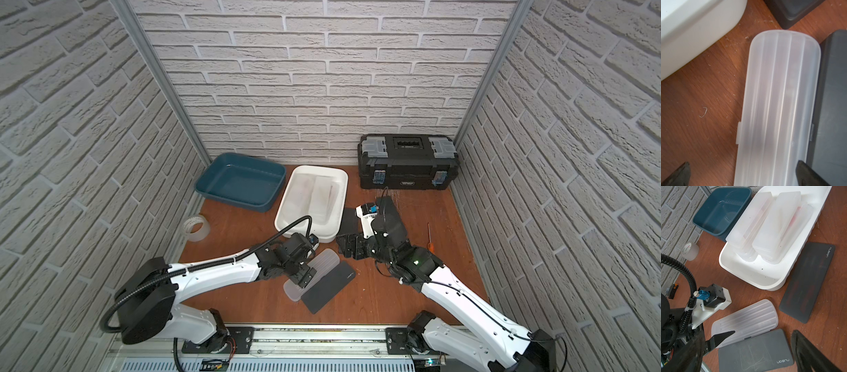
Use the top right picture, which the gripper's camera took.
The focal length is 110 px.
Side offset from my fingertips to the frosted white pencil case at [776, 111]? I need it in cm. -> Right: 4.0 cm.
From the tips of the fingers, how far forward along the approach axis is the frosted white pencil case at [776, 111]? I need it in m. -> 0.053 m.
